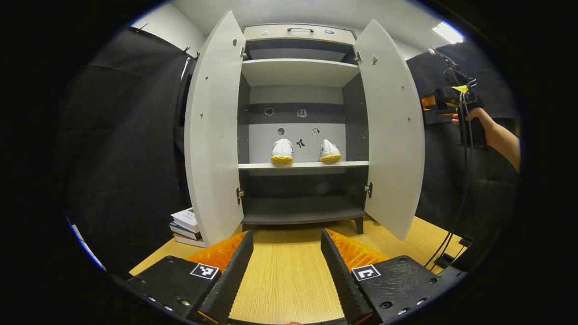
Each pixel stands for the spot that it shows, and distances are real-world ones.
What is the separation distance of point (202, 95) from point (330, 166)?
0.413m

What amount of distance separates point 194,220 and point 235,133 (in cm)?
40.7

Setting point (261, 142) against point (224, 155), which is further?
point (261, 142)

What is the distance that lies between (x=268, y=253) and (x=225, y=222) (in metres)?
0.226

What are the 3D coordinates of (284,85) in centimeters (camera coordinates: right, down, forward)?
(-2.4, -43.2, 69.0)

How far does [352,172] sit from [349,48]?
2.106 ft

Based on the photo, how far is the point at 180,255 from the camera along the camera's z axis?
36.2cm

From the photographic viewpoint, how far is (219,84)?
1.059ft

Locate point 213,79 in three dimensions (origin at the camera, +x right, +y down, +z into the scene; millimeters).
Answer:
(-177, -217, 284)

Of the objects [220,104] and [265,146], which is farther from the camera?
[265,146]

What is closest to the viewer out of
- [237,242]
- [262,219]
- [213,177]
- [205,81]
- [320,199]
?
[237,242]

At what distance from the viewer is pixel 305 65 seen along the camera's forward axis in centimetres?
48.8

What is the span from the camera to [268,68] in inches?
20.23

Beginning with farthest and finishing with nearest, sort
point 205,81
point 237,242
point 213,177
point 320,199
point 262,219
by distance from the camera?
point 320,199
point 262,219
point 213,177
point 205,81
point 237,242

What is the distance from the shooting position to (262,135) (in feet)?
2.417

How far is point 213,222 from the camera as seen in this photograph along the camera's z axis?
29.7 cm

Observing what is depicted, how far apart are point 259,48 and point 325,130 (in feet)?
1.826

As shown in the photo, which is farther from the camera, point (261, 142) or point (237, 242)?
point (261, 142)

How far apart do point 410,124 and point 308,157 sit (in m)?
0.529

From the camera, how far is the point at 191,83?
8.67 inches

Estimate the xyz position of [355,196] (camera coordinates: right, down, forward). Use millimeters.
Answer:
(285, 166, 621)

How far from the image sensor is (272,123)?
727 mm

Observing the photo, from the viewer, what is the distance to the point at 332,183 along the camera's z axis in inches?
32.20
